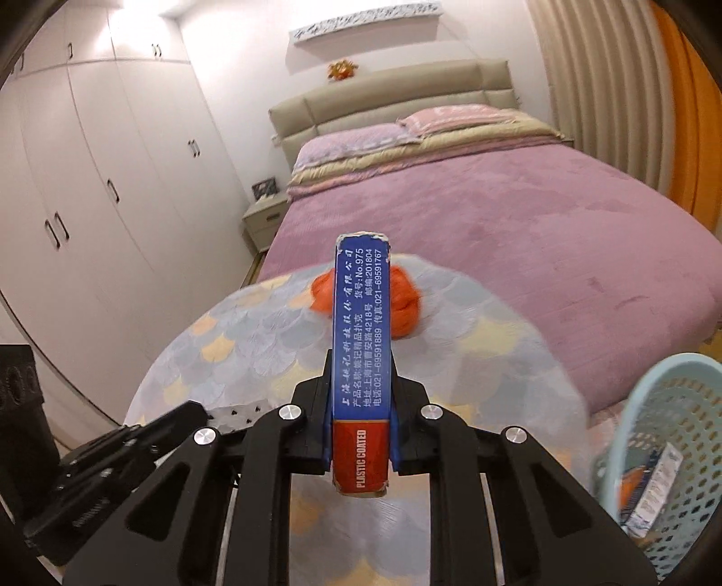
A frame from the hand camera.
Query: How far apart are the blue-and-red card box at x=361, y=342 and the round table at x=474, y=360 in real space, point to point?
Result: Roughly 17.9 centimetres.
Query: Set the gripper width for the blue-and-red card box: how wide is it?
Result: Roughly 1.8 centimetres.
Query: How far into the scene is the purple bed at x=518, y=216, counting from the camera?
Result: Roughly 70.8 centimetres.
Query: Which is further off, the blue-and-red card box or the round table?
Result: The round table.
